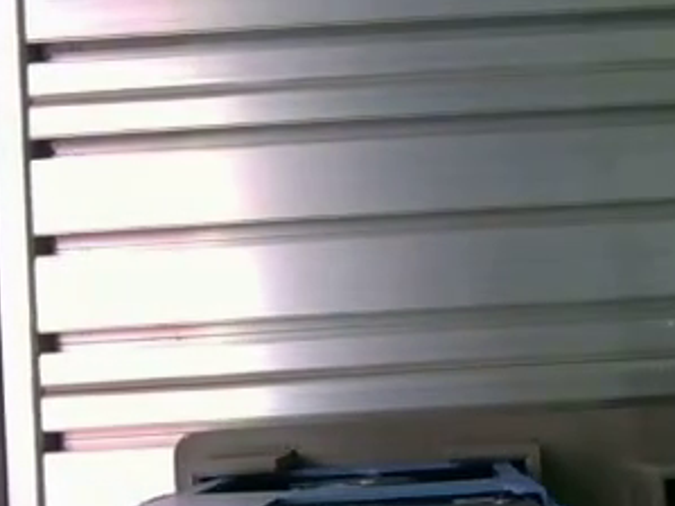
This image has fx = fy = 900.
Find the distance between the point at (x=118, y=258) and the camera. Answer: 376 mm.
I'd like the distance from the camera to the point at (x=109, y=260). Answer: 377 mm.
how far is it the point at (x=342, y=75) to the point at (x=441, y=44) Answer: 43 mm.
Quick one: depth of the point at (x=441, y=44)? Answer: 374 mm.
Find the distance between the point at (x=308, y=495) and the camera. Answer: 242 mm.
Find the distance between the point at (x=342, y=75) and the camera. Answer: 377 mm.
